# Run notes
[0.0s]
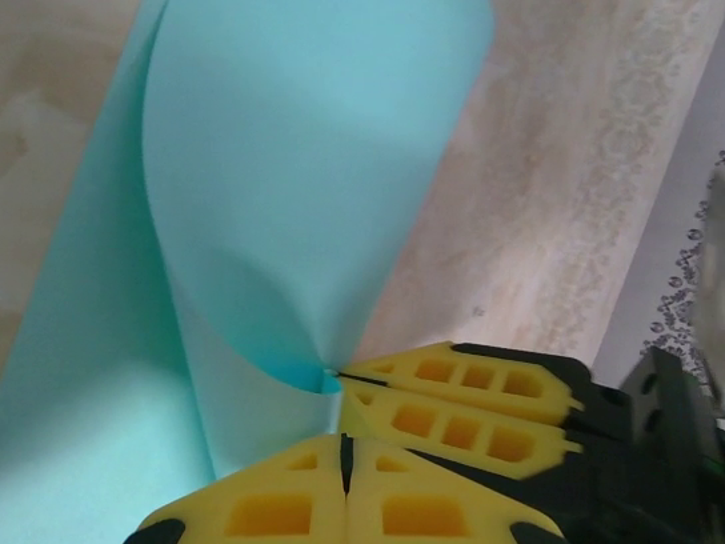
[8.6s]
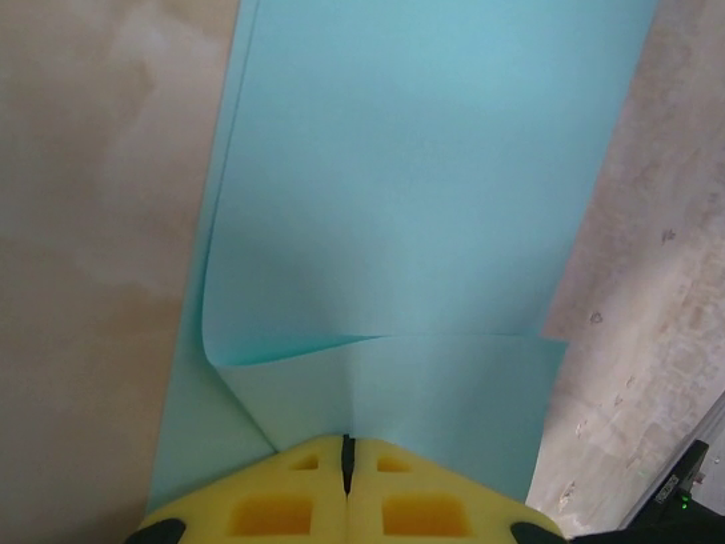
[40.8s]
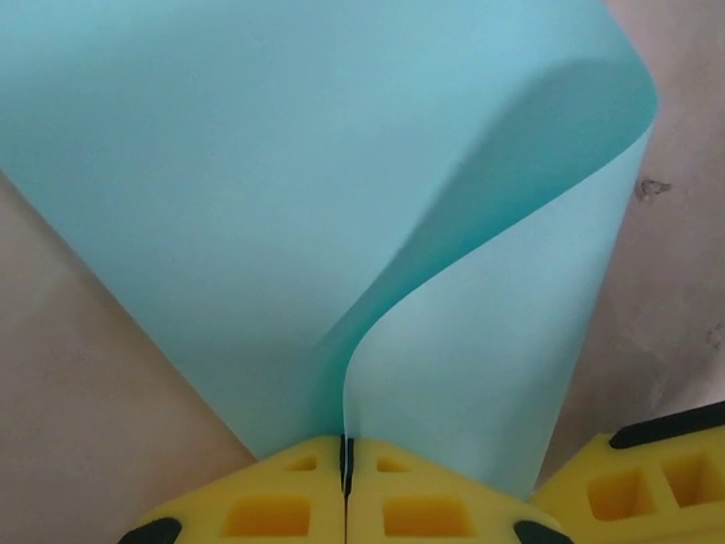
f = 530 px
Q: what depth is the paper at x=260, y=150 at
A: 7.5 cm.
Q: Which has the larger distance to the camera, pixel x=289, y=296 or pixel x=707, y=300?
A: Pixel x=707, y=300.
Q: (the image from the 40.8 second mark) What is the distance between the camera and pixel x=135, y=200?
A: 6.9 cm.
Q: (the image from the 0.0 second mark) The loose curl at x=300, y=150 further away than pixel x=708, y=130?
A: No.
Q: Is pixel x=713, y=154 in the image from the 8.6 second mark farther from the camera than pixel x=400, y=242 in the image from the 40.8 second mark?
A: Yes.
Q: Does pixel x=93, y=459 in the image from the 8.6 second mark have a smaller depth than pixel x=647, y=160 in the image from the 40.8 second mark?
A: Yes.
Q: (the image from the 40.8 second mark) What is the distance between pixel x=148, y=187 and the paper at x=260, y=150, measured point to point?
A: 1.6 cm.
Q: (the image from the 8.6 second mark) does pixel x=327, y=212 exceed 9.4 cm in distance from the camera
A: No.
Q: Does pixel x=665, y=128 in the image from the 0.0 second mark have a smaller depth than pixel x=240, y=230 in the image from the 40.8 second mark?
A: No.
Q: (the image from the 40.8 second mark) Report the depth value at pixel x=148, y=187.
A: 6.9 cm.
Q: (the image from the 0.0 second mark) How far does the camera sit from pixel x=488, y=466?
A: 11.3 cm.
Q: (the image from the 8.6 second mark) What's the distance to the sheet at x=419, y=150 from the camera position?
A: 8.3 cm.
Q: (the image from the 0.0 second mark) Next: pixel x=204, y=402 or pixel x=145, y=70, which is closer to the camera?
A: Pixel x=145, y=70.
